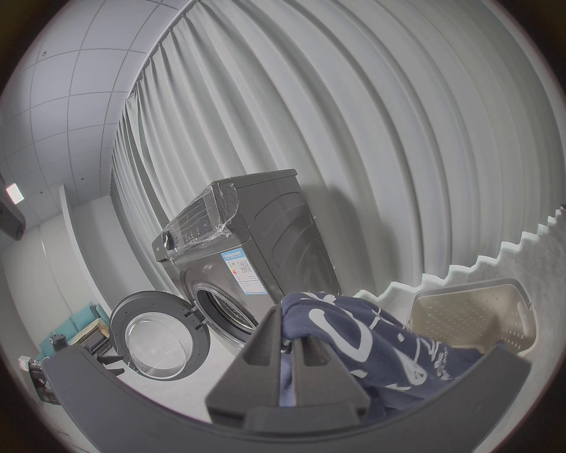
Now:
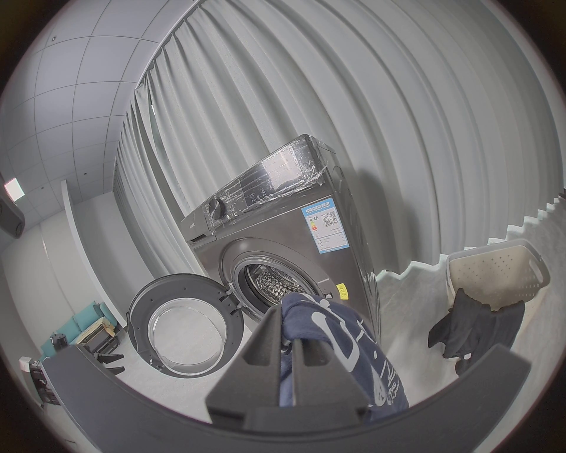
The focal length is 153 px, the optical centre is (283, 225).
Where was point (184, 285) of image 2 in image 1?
[152, 302]
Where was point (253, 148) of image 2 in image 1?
[228, 164]
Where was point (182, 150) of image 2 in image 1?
[166, 163]
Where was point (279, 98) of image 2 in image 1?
[250, 112]
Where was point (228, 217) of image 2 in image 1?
[176, 249]
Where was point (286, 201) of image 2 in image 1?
[210, 245]
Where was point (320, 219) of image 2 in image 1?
[237, 265]
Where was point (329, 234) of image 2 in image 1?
[247, 279]
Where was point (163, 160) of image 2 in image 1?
[151, 172]
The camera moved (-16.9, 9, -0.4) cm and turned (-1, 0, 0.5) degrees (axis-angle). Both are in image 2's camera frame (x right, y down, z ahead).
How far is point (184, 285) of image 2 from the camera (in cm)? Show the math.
Same point in image 1: (152, 302)
Lens distortion: too large to triangulate
Depth by eye ≈ 47.1 cm
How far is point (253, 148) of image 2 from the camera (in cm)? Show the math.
Same point in image 1: (228, 164)
Lens distortion: too large to triangulate
Depth by eye ≈ 88.7 cm
